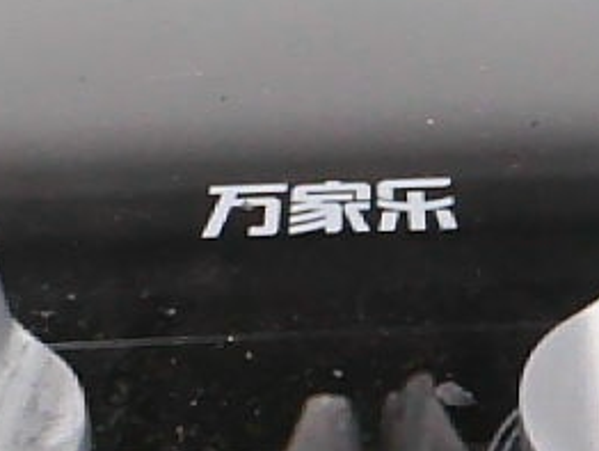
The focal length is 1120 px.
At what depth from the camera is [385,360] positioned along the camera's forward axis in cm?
19.3

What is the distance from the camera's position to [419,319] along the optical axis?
0.657 ft

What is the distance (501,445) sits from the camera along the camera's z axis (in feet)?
0.578

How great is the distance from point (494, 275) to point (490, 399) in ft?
0.102

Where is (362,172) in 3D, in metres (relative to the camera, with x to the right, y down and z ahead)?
(0.013, -0.011, 0.238)

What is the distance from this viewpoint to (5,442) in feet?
0.512

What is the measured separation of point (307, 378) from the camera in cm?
19.1

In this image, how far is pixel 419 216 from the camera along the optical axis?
0.735 ft

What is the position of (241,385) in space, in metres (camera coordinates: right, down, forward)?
(-0.010, 0.027, 0.191)

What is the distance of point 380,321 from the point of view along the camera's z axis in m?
0.200

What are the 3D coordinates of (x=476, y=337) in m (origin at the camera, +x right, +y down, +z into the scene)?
(0.031, 0.019, 0.195)

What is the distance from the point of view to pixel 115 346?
0.660 ft

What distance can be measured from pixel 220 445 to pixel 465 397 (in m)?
0.040

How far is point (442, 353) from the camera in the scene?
0.193 metres
